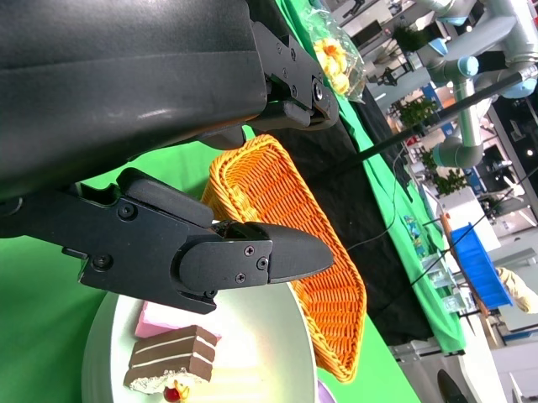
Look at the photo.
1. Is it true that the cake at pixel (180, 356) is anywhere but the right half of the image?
yes
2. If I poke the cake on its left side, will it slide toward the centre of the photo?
yes
